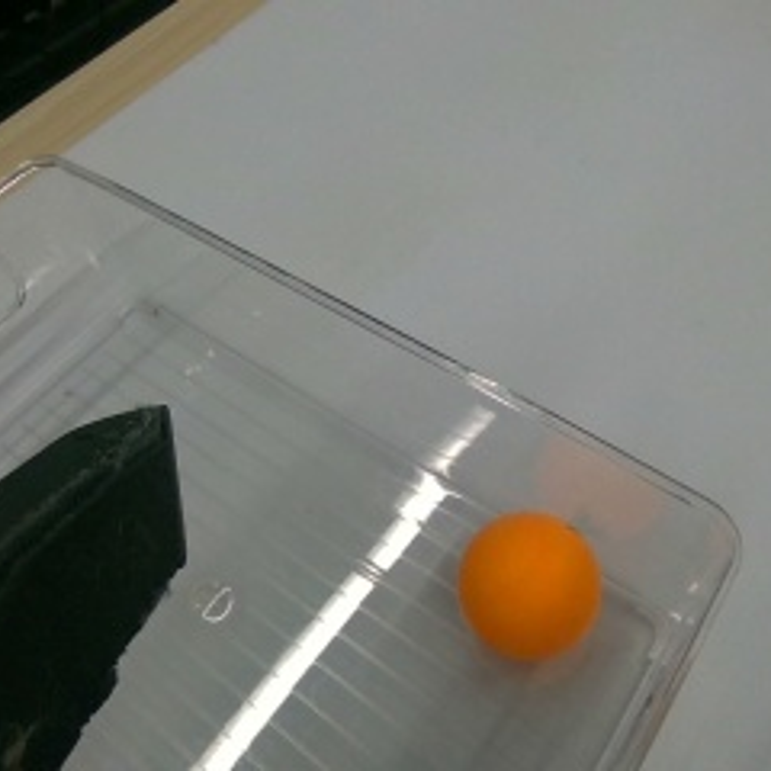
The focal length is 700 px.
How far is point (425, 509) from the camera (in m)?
0.242
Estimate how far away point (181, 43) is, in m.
0.465
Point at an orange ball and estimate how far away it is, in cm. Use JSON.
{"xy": [528, 567], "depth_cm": 18.4}
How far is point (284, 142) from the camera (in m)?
0.370
